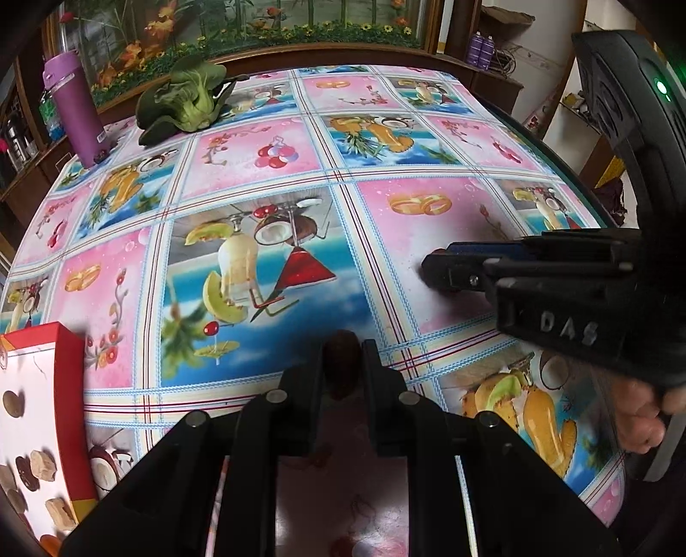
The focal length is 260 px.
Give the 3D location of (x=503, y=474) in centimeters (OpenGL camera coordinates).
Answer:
(3.9, -4.5, -4.1)

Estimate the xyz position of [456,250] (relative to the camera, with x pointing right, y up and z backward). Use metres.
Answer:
(0.067, 0.018, -0.140)

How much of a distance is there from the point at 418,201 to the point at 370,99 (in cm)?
22.9

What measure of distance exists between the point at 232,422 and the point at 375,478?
2.69 inches

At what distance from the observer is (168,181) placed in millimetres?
193

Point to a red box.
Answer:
[69, 411]

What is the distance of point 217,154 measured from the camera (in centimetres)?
21.3

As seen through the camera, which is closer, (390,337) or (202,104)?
(390,337)

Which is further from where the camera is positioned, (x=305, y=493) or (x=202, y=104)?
(x=202, y=104)

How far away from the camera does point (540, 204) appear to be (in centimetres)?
20.3

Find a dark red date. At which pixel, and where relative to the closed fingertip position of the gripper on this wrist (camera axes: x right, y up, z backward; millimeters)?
(341,359), offset (1, 2, 22)

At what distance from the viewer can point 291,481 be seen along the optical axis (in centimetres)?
8.9

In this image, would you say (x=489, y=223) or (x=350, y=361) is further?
(x=489, y=223)

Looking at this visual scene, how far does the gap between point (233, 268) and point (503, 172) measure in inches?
10.69

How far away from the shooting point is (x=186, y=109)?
8.32 inches

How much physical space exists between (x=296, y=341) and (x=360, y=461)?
0.065 m

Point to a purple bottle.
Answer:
(73, 107)

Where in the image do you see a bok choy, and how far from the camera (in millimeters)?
(189,99), 205 millimeters

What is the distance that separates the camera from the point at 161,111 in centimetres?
20.1

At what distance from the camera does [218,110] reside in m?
0.253

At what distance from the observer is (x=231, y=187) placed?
18.5 cm
